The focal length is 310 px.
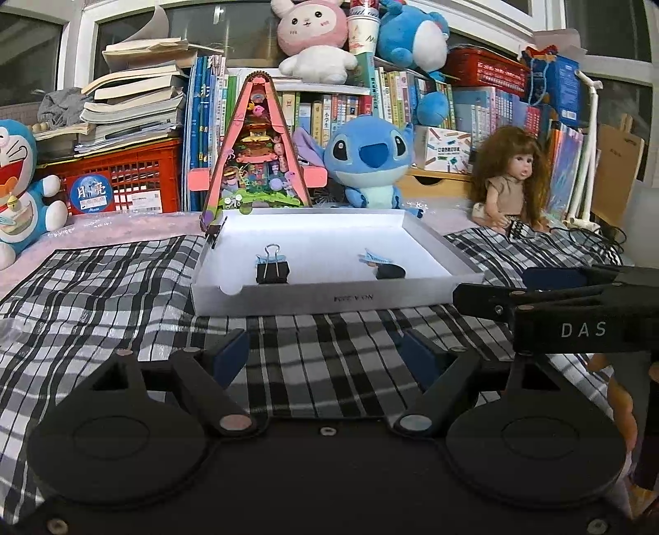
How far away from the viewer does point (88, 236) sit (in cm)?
39.5

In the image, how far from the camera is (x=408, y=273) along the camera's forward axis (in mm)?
365

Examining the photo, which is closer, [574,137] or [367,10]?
[367,10]

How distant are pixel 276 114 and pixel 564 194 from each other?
794mm

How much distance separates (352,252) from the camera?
1.336 feet

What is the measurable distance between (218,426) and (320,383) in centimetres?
16.6

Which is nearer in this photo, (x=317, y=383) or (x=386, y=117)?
(x=317, y=383)

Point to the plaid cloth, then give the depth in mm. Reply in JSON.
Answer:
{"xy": [124, 288], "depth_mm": 283}

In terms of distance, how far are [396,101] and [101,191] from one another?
0.64 meters

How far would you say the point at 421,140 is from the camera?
61.0 cm

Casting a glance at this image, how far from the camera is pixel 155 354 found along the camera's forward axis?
208 mm

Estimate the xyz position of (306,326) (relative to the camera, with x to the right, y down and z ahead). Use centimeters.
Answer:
(-1.8, 6.0, 26.7)

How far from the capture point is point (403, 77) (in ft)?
1.90

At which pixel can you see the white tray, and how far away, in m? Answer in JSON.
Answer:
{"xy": [330, 298], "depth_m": 0.279}

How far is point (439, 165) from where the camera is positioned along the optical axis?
0.62 m

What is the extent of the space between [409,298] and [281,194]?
27.3 cm

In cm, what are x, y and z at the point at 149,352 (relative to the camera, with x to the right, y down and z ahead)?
(-14.3, 7.5, 21.0)

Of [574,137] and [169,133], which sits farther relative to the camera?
[574,137]

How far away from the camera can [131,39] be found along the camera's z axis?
0.37 metres
